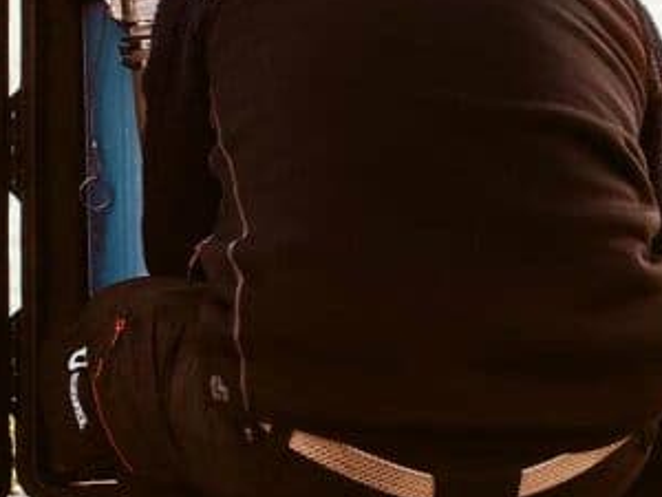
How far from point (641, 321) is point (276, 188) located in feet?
1.81

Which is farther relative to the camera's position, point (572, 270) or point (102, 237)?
point (102, 237)

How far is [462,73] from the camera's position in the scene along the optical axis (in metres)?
2.90

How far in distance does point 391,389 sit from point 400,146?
0.33 meters

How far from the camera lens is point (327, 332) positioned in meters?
2.85

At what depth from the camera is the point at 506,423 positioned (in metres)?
2.90

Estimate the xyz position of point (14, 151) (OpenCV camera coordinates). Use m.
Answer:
(-0.60, -0.19, 4.06)

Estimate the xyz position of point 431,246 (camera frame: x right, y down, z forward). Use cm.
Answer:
(14, 0, 284)

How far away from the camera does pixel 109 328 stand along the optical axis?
3.39 m

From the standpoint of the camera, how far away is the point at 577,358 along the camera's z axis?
9.53 feet

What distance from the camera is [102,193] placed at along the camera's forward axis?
4.18 meters

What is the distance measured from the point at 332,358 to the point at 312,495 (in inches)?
10.0

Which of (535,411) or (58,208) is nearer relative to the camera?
(535,411)

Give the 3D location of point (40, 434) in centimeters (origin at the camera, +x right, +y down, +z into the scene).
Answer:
(-54, 34, 395)

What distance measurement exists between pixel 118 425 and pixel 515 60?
92 centimetres

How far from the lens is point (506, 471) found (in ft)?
9.74

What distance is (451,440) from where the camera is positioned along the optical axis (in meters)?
2.92

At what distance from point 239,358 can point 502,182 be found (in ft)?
1.52

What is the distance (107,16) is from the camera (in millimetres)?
4200

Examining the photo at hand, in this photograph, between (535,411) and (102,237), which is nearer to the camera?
(535,411)

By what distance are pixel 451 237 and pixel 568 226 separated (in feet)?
0.56
